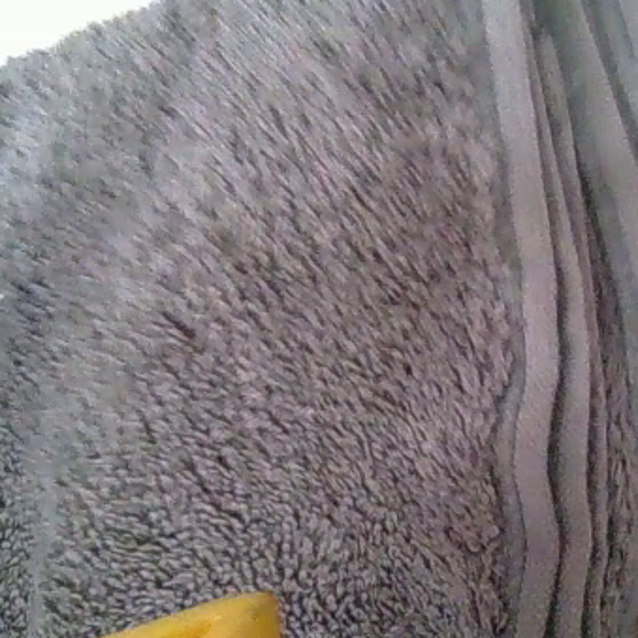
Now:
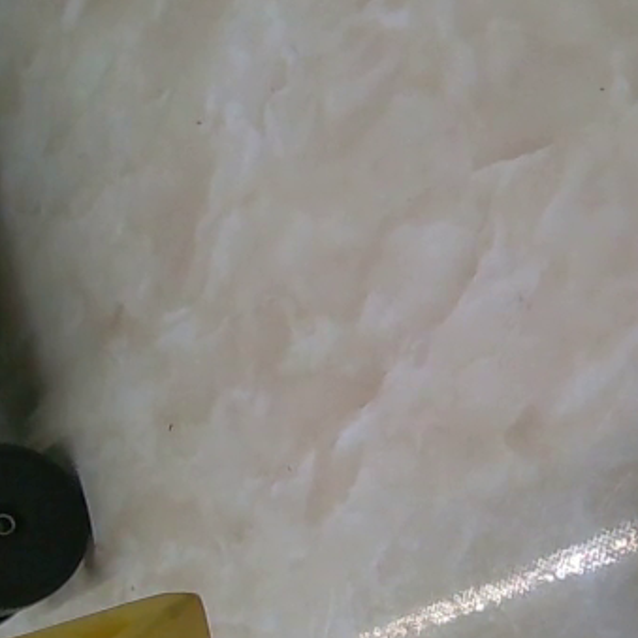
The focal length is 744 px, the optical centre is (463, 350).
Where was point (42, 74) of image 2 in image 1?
out of view
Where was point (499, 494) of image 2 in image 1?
hidden
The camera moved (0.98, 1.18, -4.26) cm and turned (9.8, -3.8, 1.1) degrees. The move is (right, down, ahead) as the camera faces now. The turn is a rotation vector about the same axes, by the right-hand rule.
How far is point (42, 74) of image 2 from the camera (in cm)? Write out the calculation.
In image 1: out of view, so can't triangulate
Depth ≈ 30.1 cm
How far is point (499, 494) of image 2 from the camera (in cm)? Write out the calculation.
In image 1: hidden, so can't triangulate
Depth ≈ 18.4 cm
